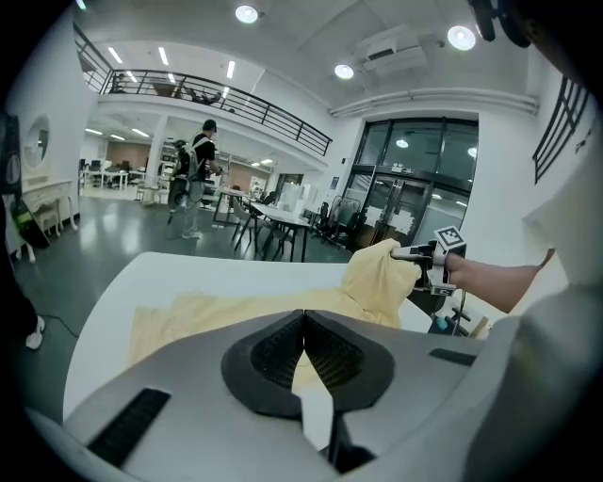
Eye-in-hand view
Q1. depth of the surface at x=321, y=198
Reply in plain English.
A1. The range from the camera to the surface at x=321, y=198 is 5.23 m.

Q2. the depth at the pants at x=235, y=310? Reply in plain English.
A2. The camera depth at the pants at x=235, y=310 is 0.32 m.

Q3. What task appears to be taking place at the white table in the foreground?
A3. A piece of yellow fabric is being handled with a gripper, possibly to fold or arrange it.

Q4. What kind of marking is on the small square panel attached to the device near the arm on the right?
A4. A black-and-white square marker pattern

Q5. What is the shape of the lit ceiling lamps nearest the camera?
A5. Round

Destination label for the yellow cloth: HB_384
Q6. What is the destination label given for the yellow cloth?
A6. The destination label for the yellow cloth is HB_384.

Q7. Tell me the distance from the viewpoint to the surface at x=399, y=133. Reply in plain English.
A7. The z-distance from the camera to the surface at x=399, y=133 is 3.28 m.

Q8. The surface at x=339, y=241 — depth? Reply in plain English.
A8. Along the camera's viewing axis, the surface at x=339, y=241 is 4.57 m out.

